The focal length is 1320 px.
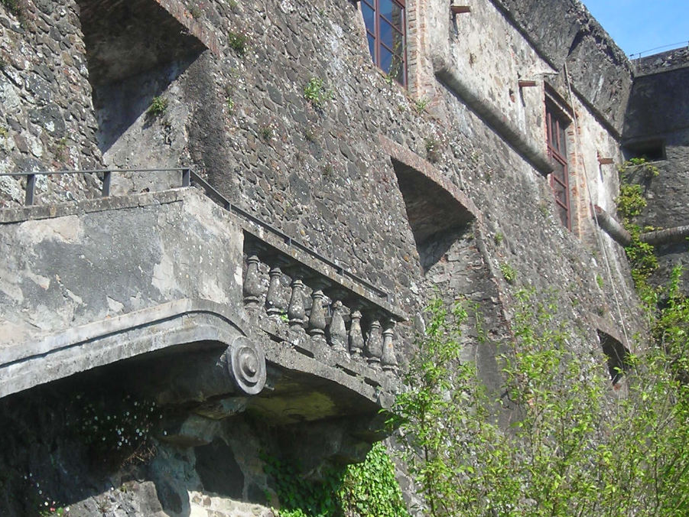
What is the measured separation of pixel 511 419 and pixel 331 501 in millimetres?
4457

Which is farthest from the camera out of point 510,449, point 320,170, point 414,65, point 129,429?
point 414,65

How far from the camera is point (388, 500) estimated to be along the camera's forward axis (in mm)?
10215

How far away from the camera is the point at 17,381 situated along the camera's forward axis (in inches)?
231

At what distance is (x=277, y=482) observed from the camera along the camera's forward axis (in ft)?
30.4

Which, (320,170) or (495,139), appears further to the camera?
(495,139)

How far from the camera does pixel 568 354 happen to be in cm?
1488

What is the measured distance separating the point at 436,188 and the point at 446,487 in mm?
5656

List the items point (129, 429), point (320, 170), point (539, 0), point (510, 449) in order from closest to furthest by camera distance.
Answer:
1. point (129, 429)
2. point (510, 449)
3. point (320, 170)
4. point (539, 0)

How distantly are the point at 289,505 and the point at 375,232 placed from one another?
3653mm

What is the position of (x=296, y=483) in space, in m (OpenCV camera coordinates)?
(-0.34, 1.60, 9.36)

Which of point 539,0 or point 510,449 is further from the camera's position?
point 539,0

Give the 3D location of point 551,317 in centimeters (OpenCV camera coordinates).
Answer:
(253, 72, 1618)

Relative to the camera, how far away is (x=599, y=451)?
31.5 ft

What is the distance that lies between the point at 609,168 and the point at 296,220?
11.4 m

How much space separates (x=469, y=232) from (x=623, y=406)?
5.02 m

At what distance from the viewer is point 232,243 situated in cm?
759

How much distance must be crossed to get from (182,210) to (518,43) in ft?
40.1

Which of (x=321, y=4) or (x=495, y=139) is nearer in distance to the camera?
(x=321, y=4)

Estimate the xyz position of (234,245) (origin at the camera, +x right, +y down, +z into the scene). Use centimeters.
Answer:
(-64, -7, 762)

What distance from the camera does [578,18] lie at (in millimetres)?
20111

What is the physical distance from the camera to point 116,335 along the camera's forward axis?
655 cm

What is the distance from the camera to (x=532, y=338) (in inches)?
441
